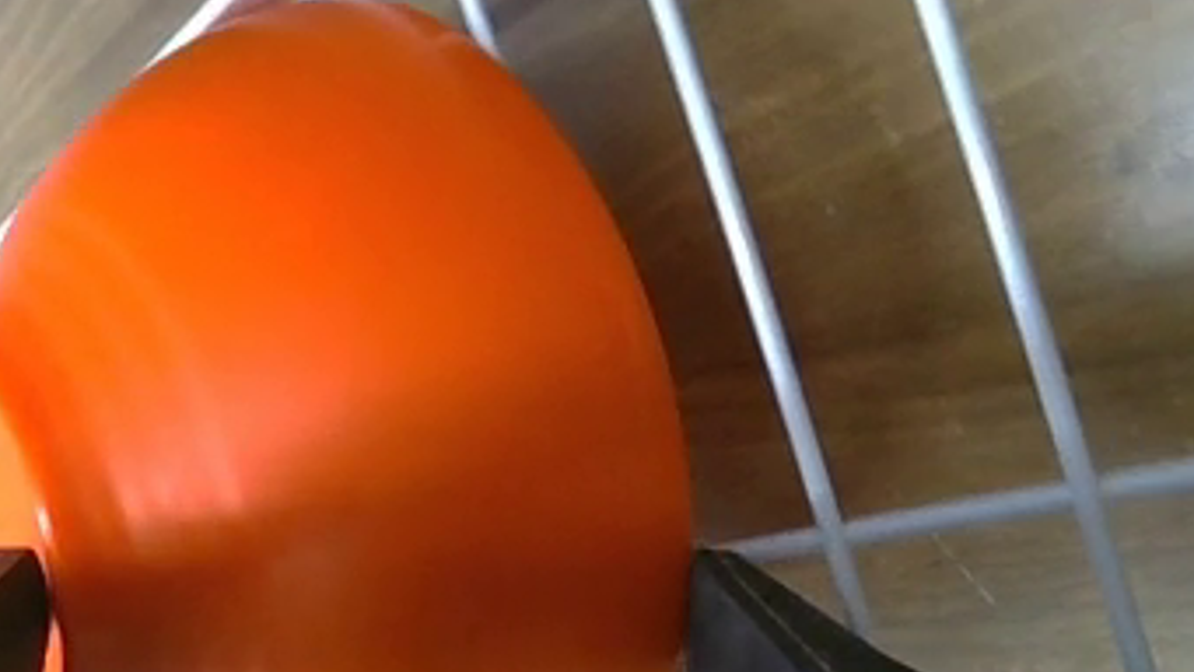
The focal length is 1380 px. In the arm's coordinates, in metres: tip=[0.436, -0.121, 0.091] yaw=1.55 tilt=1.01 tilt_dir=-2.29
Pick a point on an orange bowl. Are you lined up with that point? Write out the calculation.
Orange bowl: at (306, 376)
Going straight down, the gripper lands at: (360, 584)
Error right in the image: about 0.002 m
Error up in the image: about 0.026 m
Image right, in the arm's axes = (cos(yaw), sin(yaw)) = (cos(1.55), sin(1.55)) = (0.021, 1.000)
Image up, in the arm's axes = (-sin(yaw), cos(yaw)) = (-1.000, 0.021)
Move = error right * image right + error up * image up = 0.002 * (0.021, 1.000) + 0.026 * (-1.000, 0.021) = (-0.026, 0.003) m
Goal = tip + move = (0.436, -0.121) + (-0.026, 0.003) = (0.410, -0.118) m
Length of the move = sqrt((-0.026)^2 + 0.003^2) = 0.026 m
Lined up (within 0.02 m)? 0.026 >= 0.02, so no
